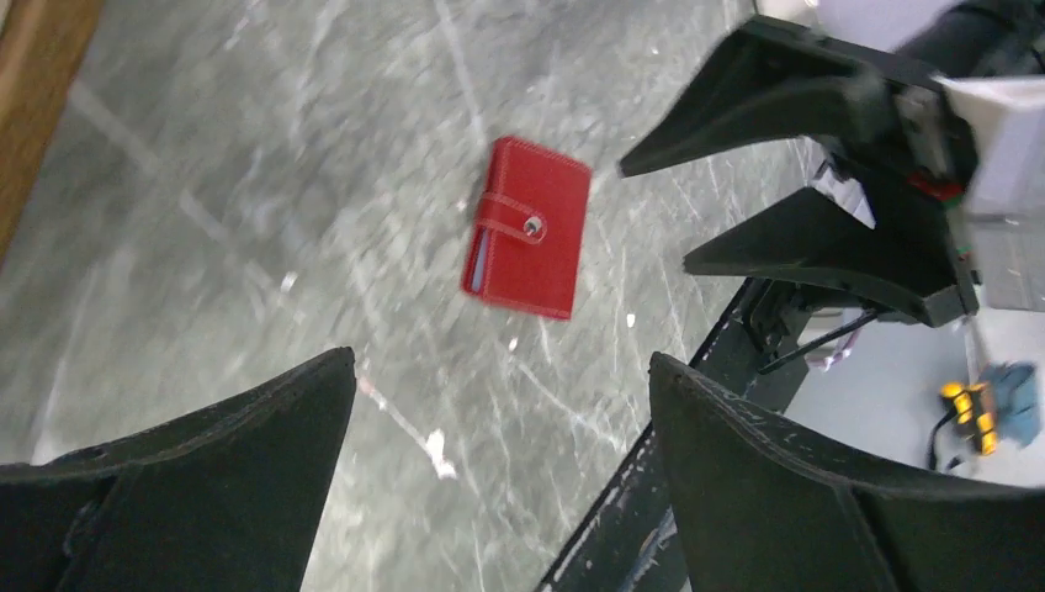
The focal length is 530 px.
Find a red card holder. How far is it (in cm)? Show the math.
Position in the image: (524, 253)
Opposite edges: (513, 309), (548, 150)
Size in pixels = √((548 − 513)² + (309 − 150)²) = 163 px
Actual size ≈ 10.4 cm
Depth = focal length × actual size ÷ size in pixels = 530 × 10.4 ÷ 163 = 33.8 cm
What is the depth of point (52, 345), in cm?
22.4
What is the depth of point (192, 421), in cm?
9.3
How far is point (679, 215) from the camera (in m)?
0.440
